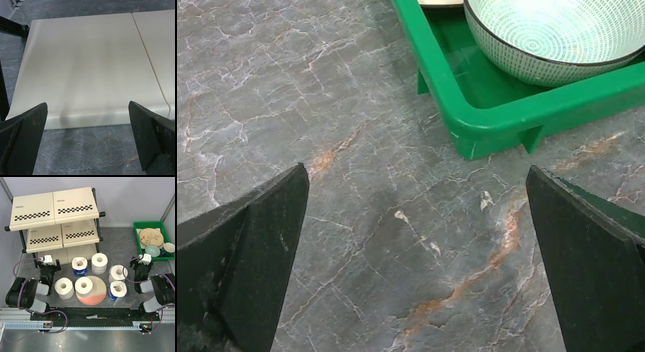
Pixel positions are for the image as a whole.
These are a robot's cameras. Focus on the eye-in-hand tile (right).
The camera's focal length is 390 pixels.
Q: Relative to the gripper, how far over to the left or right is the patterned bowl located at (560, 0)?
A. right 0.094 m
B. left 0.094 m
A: A
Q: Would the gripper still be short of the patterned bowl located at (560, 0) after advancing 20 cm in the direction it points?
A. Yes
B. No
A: B
